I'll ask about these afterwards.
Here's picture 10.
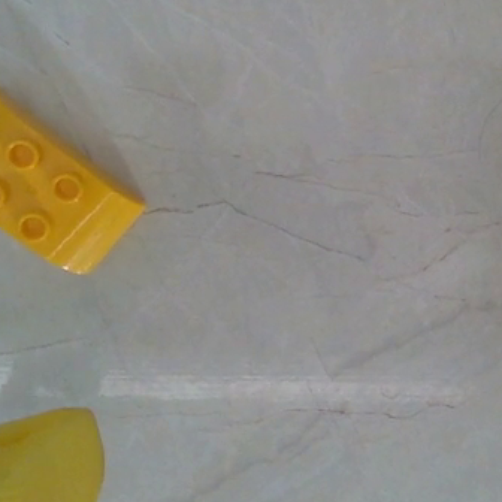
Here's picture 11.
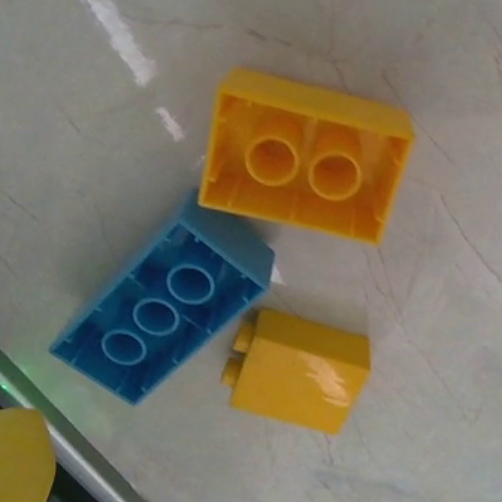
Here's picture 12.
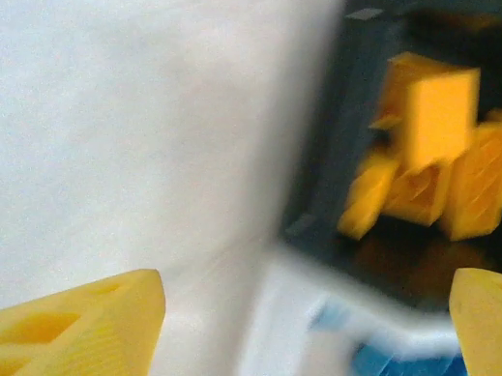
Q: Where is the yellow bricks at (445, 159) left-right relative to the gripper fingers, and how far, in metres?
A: About 0.065 metres right.
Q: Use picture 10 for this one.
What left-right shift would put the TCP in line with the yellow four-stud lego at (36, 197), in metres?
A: Around 0.096 metres left.
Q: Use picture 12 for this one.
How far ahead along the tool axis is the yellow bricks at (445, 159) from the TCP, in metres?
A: Estimated 0.086 metres.
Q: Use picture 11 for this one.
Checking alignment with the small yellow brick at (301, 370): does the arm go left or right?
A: The small yellow brick at (301, 370)? left.
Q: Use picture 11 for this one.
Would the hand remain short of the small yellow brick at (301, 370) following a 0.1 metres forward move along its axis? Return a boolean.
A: False
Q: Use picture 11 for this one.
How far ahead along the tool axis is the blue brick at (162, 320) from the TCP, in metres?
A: The blue brick at (162, 320): 0.073 metres.
